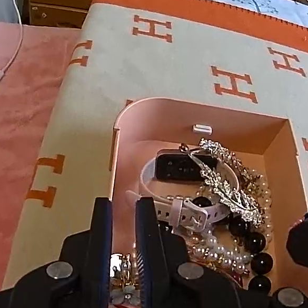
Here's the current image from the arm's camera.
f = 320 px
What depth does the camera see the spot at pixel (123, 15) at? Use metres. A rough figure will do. It's 0.37 m away.
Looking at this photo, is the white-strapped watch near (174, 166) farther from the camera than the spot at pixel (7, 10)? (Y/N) N.
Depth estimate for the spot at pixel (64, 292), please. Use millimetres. That's 75 mm.
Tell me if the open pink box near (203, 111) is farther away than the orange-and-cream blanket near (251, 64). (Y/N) N.
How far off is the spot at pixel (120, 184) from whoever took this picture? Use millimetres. The camera is 229 mm from the spot at pixel (120, 184).
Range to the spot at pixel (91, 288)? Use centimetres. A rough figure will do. Around 8 cm.
